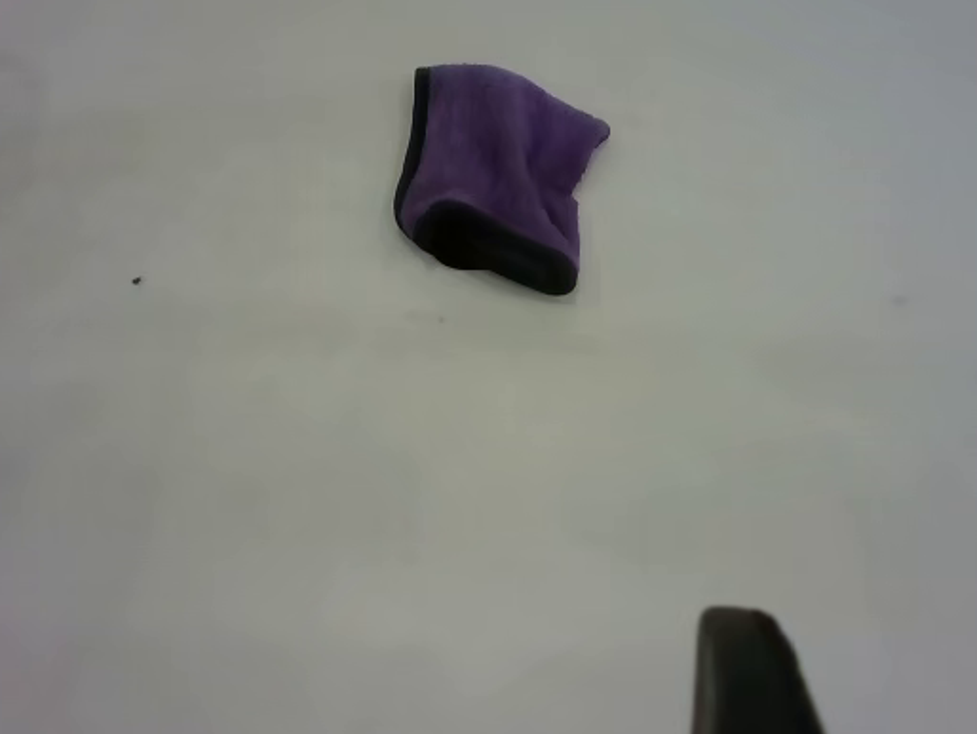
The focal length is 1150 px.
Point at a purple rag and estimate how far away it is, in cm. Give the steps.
Location: (498, 151)
Edge pixels: (407, 155), (570, 191)
Size in the image = √((570 - 407)² + (191 - 155)²) = 167 px
Physical size ≈ 8.5 cm
Distance = focal length · physical size / size in the image = 1150 · 8.5 / 167 = 58.5 cm
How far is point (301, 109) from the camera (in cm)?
62.2
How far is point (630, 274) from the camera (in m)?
0.57
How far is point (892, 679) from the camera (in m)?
0.47
